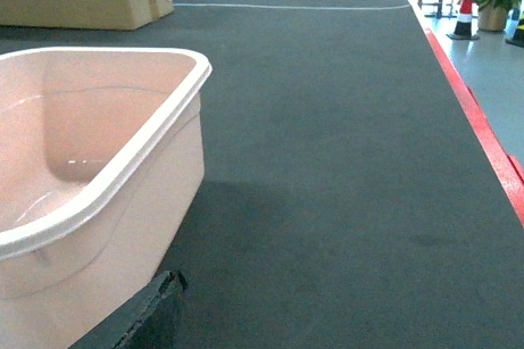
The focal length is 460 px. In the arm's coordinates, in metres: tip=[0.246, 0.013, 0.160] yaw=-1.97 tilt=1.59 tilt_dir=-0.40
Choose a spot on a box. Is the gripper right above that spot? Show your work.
Box: pixel (89, 205)
Spot straight below the gripper: below the image
Gap right in the image ≈ -0.139 m
Gap up in the image ≈ 0.130 m
Image right, in the arm's axes = (cos(yaw), sin(yaw)) = (cos(-1.97), sin(-1.97)) = (-0.389, -0.921)
Image up, in the arm's axes = (-sin(yaw), cos(yaw)) = (0.921, -0.389)
Move = gap right · image right + gap up · image up = -0.139 · (-0.389, -0.921) + 0.130 · (0.921, -0.389) = (0.174, 0.077) m
Goal = tip + move = (0.246, 0.013) + (0.174, 0.077) = (0.420, 0.090) m
Length of the move = √(0.174² + 0.077²) = 0.190 m
Lined up (within 0.02 m)? 0.190 ≥ 0.02, so no
